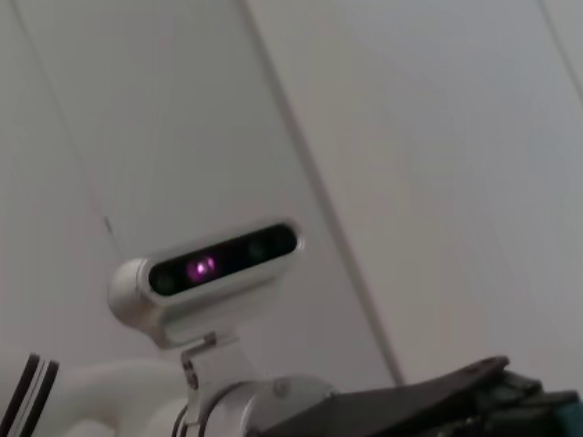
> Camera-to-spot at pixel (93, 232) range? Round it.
1.4m
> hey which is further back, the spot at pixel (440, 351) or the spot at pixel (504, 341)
the spot at pixel (440, 351)
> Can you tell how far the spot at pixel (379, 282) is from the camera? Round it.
1.3m
